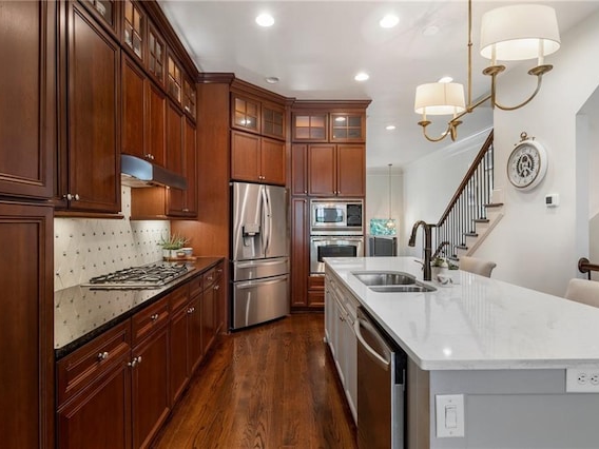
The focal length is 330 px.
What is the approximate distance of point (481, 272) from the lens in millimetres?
3081

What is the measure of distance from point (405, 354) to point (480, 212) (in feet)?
14.6

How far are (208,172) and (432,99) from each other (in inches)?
98.7

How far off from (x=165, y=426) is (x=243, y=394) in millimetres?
603

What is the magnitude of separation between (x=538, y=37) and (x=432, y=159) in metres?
7.22

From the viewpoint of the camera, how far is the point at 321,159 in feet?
15.9

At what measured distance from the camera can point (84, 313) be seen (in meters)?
1.45

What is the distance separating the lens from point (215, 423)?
7.02 feet

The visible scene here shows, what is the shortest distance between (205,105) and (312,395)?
324 cm

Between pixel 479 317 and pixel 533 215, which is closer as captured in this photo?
pixel 479 317

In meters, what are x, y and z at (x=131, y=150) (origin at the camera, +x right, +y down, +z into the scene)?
(-1.12, -0.49, 2.19)

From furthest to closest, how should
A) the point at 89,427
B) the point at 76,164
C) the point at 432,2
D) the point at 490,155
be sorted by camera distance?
the point at 490,155
the point at 432,2
the point at 76,164
the point at 89,427

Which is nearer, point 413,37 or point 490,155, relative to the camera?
point 413,37

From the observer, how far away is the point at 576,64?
3.03 meters

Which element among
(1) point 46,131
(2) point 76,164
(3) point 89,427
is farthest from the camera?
(2) point 76,164

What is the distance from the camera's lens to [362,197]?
487cm

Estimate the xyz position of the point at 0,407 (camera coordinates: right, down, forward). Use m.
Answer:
(-0.79, 0.48, 0.86)

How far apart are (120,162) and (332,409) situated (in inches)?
84.1

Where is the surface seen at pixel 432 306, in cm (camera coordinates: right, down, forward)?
(63, 39, 160)

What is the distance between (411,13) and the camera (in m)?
2.73

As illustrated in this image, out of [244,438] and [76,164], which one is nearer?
[76,164]

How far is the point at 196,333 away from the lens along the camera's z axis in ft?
8.81

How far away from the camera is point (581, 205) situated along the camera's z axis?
119 inches
